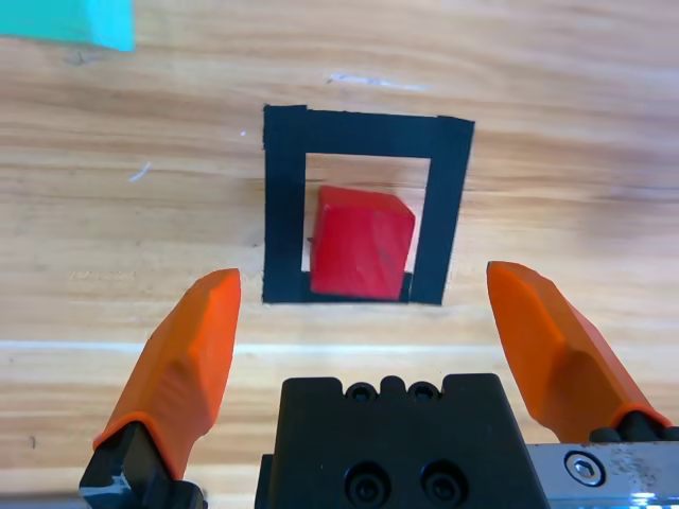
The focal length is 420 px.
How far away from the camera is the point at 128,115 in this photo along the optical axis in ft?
0.622

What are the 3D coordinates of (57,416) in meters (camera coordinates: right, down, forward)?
(-0.166, 0.094, 0.245)

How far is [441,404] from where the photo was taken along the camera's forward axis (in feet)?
0.246

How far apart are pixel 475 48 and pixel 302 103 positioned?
8.4 cm

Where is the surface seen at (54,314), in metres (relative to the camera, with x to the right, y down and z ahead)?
(-0.152, 0.030, 0.221)

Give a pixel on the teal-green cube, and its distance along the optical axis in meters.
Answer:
(70, 22), 0.174 meters

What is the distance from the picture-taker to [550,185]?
220 millimetres

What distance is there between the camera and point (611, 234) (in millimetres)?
235

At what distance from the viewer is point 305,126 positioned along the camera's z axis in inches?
7.82

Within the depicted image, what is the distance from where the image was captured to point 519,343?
118 millimetres

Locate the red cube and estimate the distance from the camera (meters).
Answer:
(359, 242), 0.177 meters

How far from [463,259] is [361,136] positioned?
8.8 cm

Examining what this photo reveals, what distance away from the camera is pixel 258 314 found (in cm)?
23.3

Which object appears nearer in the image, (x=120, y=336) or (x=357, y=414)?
(x=357, y=414)

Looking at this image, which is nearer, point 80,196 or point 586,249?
point 80,196

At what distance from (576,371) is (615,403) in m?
0.012

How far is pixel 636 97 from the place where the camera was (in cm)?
20.7

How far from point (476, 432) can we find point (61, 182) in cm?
21.2

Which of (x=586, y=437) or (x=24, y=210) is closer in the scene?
(x=586, y=437)
